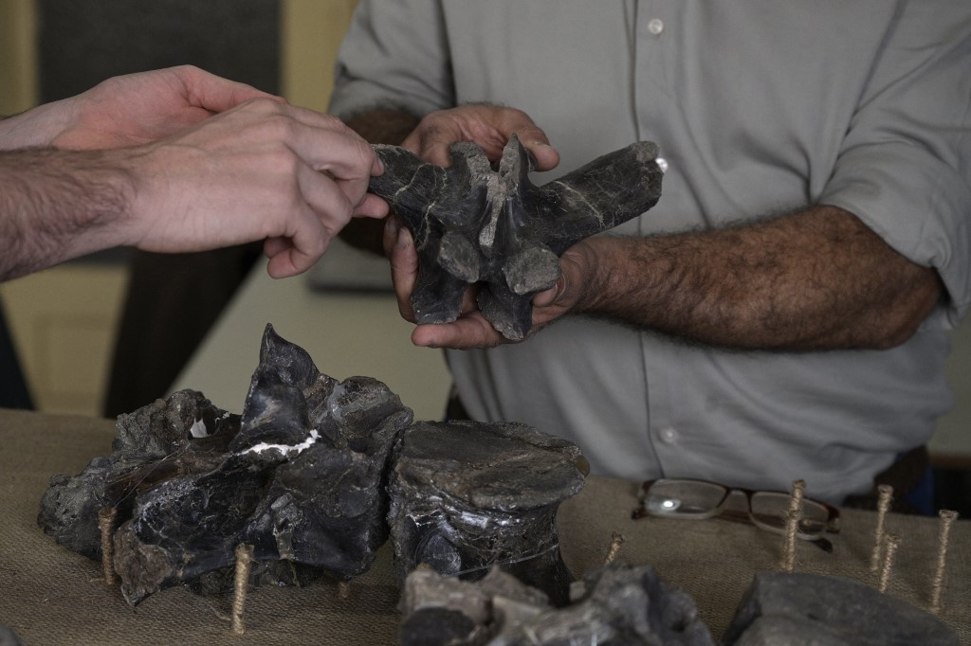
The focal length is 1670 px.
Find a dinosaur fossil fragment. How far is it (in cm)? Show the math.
Location: (240, 480)
Edge pixels: (45, 529), (409, 421)
Size in the image = sqrt((409 - 45)**2 + (529 - 421)**2) = 380 px
Actual size ~ 23.1 cm
Depth = focal length * actual size / size in the image = 1670 * 23.1 / 380 = 101.5 cm
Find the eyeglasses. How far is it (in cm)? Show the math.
Location: (718, 496)
Edge pixels: (640, 493), (838, 522)
Size in the image = sqrt((838 - 640)**2 + (522 - 493)**2) = 200 px
Actual size ~ 14.3 cm
Depth = focal length * actual size / size in the image = 1670 * 14.3 / 200 = 119.4 cm
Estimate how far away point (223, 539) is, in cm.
100.3
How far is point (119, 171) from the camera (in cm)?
98.0
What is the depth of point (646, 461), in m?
1.369
